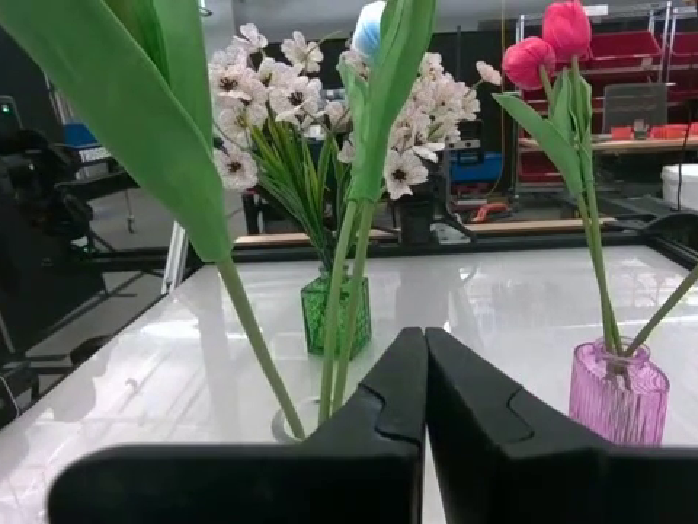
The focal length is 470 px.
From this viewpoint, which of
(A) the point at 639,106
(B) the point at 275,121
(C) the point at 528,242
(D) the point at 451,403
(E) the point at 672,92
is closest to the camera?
(D) the point at 451,403

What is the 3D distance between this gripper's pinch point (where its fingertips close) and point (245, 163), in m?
0.251

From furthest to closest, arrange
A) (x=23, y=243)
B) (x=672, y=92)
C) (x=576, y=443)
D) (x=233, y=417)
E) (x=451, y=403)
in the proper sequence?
(x=672, y=92) > (x=23, y=243) > (x=233, y=417) > (x=451, y=403) > (x=576, y=443)

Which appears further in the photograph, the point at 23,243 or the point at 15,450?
the point at 23,243

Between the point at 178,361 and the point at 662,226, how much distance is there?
70.7 cm

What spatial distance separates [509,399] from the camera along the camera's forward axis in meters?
0.069

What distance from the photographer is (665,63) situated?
3.752m

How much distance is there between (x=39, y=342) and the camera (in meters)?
2.582

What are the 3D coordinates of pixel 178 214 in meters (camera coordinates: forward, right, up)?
(0.111, -0.039, 0.011)

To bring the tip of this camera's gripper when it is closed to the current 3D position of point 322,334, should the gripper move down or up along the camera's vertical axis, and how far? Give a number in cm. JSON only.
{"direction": "down", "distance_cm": 5.2}

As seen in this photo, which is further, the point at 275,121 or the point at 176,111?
the point at 275,121

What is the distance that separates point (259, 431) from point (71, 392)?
203mm

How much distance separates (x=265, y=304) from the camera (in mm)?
610

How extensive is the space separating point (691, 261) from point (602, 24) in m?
4.213

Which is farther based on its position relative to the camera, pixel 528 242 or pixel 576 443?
pixel 528 242

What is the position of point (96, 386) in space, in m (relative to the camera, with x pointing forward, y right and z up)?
(0.458, -0.237, -0.117)

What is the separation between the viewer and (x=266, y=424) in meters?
0.380

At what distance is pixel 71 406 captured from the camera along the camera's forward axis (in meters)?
0.427

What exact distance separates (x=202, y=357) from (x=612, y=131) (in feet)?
10.982

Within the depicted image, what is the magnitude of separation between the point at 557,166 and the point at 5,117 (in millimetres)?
754

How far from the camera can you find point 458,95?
37.0cm

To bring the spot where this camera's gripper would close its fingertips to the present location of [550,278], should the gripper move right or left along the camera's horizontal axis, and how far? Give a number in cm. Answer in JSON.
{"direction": "right", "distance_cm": 25.2}

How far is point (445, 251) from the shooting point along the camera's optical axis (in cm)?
74.2

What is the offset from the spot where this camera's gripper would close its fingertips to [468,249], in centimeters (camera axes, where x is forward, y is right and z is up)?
(62.9, 17.3, 3.9)

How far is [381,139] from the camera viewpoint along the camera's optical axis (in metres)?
0.181

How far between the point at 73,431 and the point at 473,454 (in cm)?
41.9

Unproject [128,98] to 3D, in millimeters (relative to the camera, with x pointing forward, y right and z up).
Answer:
(92, -42, 31)
